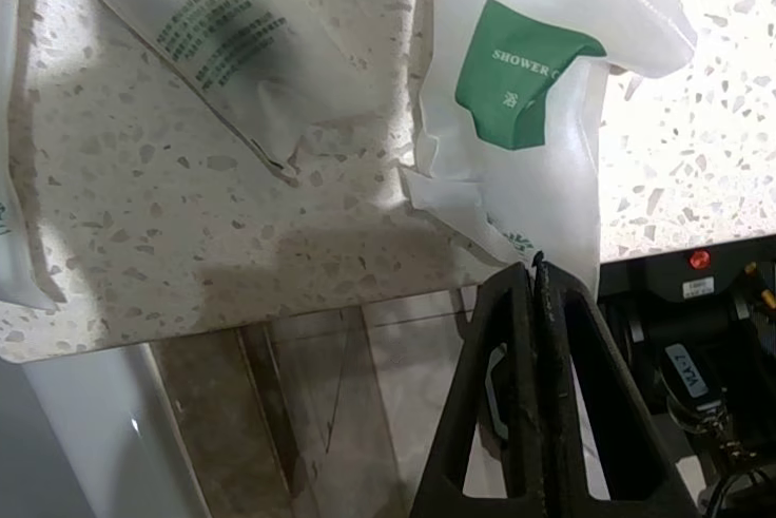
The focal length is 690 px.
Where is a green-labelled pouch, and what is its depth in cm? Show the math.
Position in the image: (516, 121)
Edges: (499, 146), (546, 23)
Apparent size = sqrt((546 - 499)^2 + (146 - 23)^2) = 132 px
True size ≈ 2.6 cm
Distance from the camera = focal length * true size / apparent size = 690 * 2.6 / 132 = 13.6 cm
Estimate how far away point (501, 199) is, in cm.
15.9
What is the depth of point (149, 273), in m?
0.189
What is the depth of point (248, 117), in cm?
15.7
